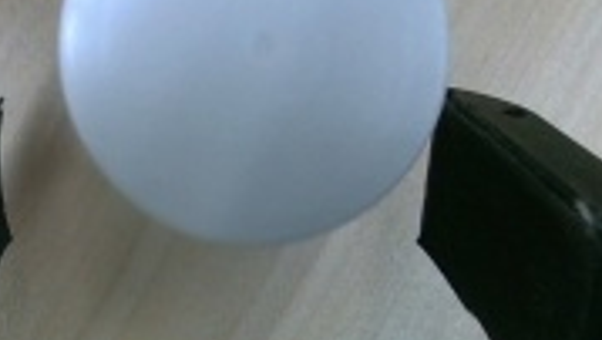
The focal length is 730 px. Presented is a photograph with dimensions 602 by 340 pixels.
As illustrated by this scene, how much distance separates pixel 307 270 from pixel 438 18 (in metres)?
0.07

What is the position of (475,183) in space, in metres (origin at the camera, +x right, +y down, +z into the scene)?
(0.020, 0.001, 0.092)

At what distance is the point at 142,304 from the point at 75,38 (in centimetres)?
7.0

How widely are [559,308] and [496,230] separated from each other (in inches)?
0.48

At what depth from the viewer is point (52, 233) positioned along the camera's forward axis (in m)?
0.12

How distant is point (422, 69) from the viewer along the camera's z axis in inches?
3.14

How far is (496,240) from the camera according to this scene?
90mm

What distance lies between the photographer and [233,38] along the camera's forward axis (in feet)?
0.24

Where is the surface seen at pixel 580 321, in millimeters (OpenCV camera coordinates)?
(25, 14, 77)

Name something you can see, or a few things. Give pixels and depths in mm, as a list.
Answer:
- ball (253, 45): 74 mm

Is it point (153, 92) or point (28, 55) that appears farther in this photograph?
point (28, 55)

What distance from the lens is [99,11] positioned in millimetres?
69

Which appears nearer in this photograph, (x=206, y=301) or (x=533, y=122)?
(x=533, y=122)

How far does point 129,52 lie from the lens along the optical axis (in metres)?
0.07

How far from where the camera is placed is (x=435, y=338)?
0.14 meters

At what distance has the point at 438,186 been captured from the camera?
0.10 meters

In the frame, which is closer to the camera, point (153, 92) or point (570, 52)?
point (153, 92)

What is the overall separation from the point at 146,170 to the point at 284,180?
1.4 cm
